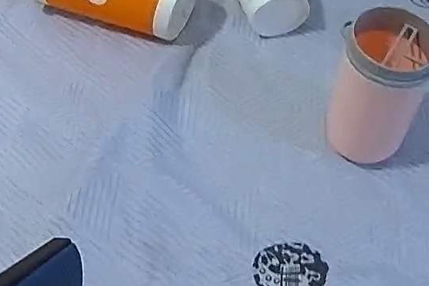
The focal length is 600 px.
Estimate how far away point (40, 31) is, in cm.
50.6
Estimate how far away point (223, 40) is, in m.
0.514
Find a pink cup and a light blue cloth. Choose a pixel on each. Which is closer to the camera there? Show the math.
Pink cup: pixel (381, 84), depth ≈ 36.7 cm
Light blue cloth: pixel (173, 171), depth ≈ 43.2 cm
Comparison: 36.7 < 43.2
Closer: pink cup
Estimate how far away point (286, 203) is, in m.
0.425
